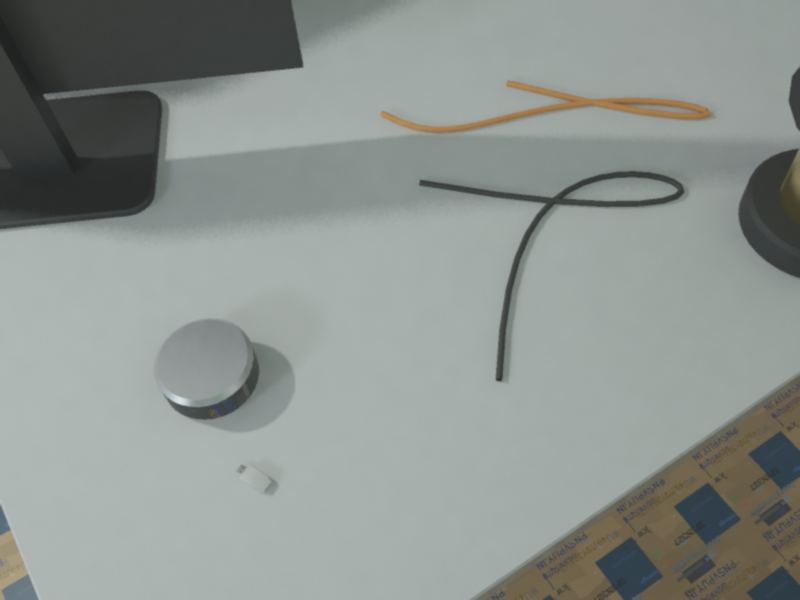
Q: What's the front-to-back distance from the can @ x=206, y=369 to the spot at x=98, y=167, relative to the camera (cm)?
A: 16.2
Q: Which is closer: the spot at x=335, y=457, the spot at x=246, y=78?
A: spot at x=335, y=457
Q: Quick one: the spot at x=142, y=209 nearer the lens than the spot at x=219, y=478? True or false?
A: False.
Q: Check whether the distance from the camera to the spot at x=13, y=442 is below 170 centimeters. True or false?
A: True.
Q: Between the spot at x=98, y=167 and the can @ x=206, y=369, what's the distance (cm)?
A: 29.2
